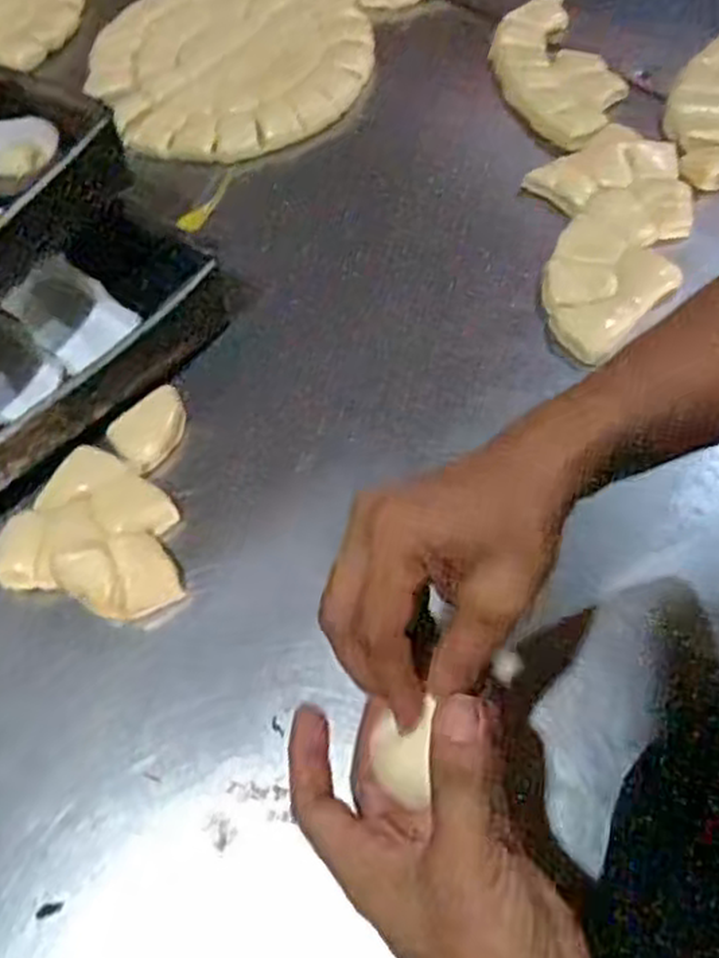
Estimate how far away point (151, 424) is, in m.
0.593
